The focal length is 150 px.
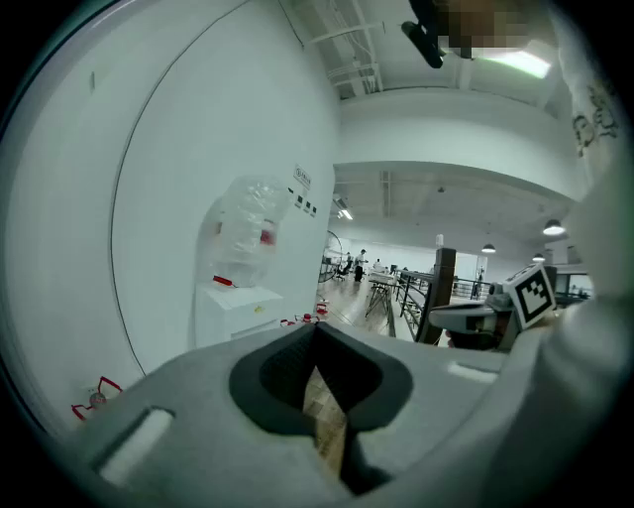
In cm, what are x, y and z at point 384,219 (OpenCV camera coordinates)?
(230.3, -104.9, 468.2)

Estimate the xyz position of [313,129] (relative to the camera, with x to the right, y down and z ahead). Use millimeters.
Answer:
(-22, -1144, 1179)

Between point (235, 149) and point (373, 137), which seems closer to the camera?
point (235, 149)

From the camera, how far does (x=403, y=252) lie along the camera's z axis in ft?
15.30

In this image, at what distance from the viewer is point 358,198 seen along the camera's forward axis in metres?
4.63

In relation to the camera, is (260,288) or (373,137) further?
(373,137)

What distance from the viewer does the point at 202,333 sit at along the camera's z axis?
504 mm

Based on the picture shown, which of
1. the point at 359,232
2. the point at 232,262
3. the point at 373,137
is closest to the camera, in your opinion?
the point at 232,262

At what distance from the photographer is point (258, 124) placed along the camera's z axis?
2.212 ft

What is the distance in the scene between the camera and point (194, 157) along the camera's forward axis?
0.45m

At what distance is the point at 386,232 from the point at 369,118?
141.93 inches

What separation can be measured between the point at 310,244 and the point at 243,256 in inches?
38.20

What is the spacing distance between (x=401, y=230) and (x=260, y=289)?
4.93 m

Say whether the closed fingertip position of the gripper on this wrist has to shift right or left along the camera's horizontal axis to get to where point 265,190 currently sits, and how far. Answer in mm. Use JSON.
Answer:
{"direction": "left", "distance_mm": 202}

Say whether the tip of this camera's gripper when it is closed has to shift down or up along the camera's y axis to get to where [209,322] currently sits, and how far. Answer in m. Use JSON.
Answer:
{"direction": "down", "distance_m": 0.222}

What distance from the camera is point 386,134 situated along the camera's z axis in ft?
4.77

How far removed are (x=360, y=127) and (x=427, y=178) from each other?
2645 millimetres

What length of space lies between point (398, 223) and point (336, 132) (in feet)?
12.56

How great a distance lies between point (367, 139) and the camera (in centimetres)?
155.3

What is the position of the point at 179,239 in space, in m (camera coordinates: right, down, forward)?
(-0.534, -0.045, 0.468)

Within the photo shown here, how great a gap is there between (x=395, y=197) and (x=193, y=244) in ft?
16.34

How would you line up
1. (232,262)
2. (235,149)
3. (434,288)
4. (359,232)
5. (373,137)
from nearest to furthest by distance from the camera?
(232,262) → (235,149) → (434,288) → (373,137) → (359,232)

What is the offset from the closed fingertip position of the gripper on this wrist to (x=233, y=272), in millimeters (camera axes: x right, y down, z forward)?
(-321, 27, 412)

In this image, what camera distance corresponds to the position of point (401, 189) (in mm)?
3690

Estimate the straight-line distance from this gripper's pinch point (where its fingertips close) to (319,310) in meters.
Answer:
1.50

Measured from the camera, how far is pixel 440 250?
1.14m

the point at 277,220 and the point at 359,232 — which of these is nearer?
the point at 277,220
